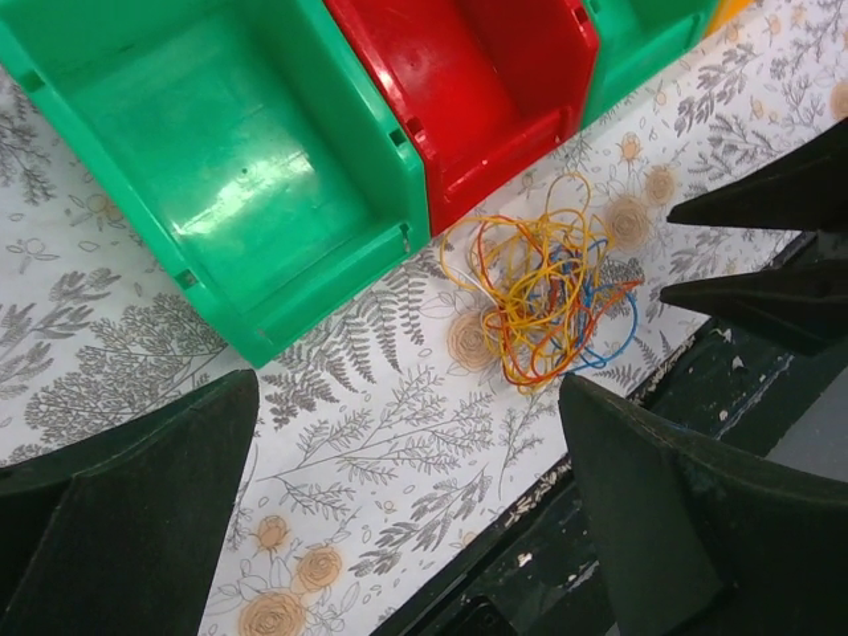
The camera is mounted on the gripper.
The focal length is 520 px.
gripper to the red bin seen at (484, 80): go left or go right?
Right
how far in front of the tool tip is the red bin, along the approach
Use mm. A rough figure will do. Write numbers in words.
Two hundred forty-nine millimetres
